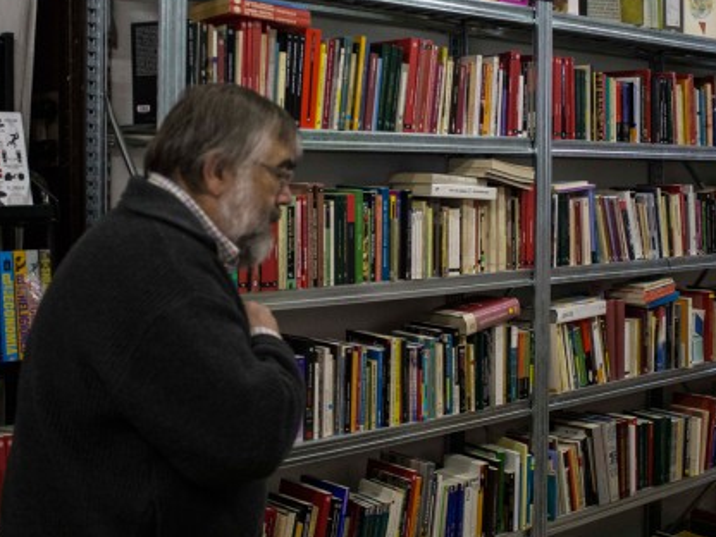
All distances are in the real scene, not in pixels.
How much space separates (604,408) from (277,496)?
5.60 ft

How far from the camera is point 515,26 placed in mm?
3313

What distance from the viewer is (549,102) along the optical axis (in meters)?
3.20

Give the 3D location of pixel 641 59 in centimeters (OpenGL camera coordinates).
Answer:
(112, 83, -408)

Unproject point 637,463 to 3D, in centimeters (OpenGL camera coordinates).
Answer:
(99, -69, -363)

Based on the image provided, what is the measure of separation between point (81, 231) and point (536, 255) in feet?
4.60

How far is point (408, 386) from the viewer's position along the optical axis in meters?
2.91

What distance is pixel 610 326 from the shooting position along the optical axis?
3.50 meters

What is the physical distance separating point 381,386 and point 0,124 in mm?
1169

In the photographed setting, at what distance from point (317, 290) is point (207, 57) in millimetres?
645

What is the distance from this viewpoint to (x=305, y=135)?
8.61ft

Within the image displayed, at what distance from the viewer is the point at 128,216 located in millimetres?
1537

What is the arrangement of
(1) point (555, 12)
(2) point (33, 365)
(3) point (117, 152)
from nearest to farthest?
(2) point (33, 365) < (3) point (117, 152) < (1) point (555, 12)

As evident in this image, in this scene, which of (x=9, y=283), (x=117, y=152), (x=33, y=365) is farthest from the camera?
(x=117, y=152)

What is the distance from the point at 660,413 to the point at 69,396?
2.77 m

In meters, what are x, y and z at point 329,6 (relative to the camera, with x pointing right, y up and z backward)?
(-0.08, 0.76, -3.03)

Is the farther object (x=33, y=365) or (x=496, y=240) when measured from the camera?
(x=496, y=240)

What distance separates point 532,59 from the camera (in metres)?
3.19

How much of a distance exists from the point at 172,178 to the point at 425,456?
203cm

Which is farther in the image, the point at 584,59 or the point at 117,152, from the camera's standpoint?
the point at 584,59

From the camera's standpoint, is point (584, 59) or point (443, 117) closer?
point (443, 117)

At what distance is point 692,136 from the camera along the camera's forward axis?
3.80m

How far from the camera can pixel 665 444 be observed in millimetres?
3714
